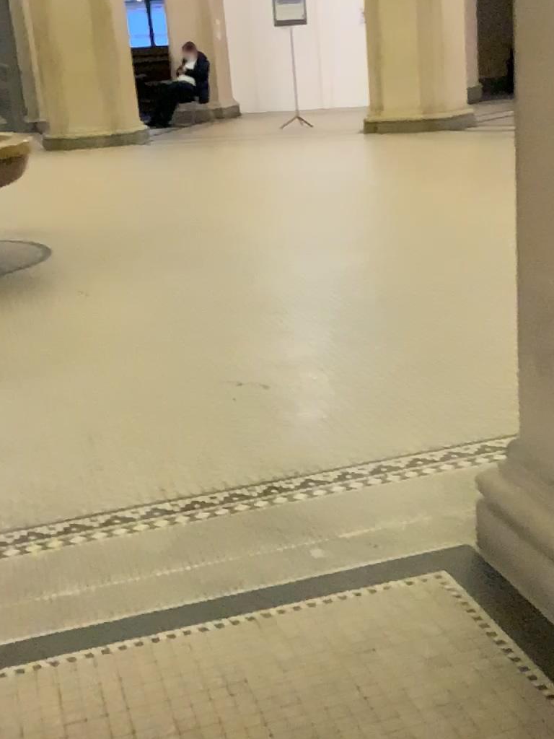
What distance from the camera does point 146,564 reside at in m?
3.18

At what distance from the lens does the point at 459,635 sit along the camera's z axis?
265 cm

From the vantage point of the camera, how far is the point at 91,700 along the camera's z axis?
8.25 feet

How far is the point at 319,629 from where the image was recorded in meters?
2.73

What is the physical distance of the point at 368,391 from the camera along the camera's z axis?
4.45m

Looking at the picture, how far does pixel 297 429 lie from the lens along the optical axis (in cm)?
413

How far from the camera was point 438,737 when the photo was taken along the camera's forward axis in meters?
2.25
